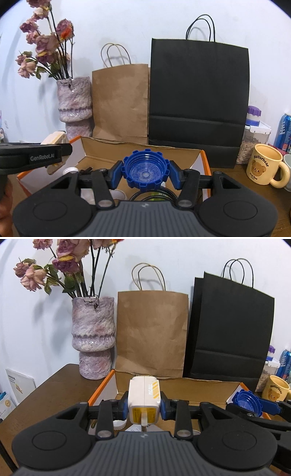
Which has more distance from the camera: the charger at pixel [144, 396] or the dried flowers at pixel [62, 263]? the dried flowers
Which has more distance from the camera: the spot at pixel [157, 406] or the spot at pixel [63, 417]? the spot at pixel [157, 406]
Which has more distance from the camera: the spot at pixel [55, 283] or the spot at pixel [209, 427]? the spot at pixel [55, 283]
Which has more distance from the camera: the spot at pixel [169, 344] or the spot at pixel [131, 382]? the spot at pixel [169, 344]
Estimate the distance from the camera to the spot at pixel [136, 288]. about 38.5 cm
